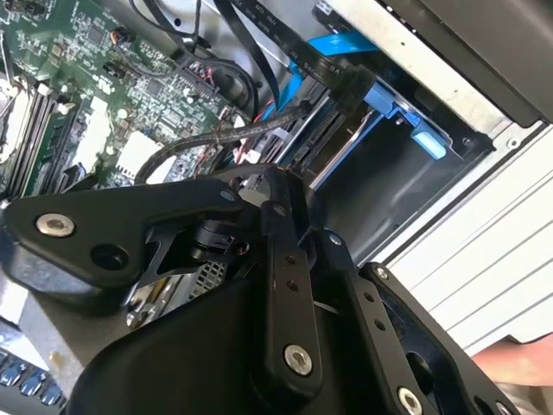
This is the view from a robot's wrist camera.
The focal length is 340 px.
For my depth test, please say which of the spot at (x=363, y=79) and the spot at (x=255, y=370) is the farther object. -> spot at (x=363, y=79)
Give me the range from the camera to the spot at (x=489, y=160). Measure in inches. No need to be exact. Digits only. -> 6
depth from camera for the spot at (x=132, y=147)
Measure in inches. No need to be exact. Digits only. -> 13
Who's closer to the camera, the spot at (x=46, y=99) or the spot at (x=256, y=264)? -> spot at (x=256, y=264)
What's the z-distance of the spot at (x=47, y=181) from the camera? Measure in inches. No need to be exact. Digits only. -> 13
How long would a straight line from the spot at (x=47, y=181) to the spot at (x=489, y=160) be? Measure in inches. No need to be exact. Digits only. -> 15
